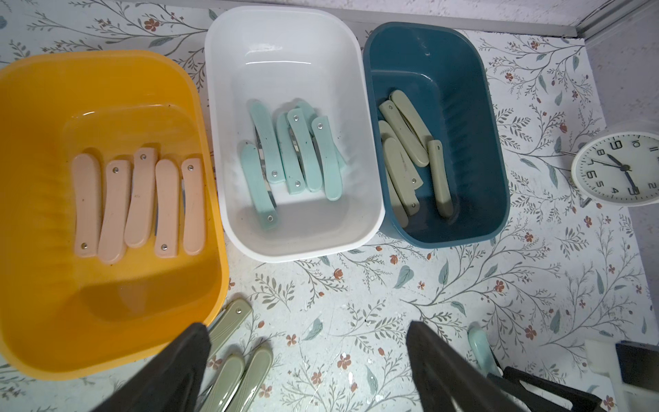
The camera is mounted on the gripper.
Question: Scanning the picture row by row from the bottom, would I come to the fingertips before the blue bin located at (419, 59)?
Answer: yep

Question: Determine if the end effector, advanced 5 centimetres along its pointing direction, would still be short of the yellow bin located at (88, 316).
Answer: yep

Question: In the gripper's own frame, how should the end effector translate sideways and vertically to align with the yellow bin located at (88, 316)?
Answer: 22.1 centimetres to the left, then 10.6 centimetres down

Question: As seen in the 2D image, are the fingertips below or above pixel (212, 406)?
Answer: above

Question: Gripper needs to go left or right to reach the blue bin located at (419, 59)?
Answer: right

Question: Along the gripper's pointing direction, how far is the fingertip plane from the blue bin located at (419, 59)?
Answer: 30.4 centimetres

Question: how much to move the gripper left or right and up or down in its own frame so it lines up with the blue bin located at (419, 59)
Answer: 14.6 centimetres to the right, then 11.2 centimetres up

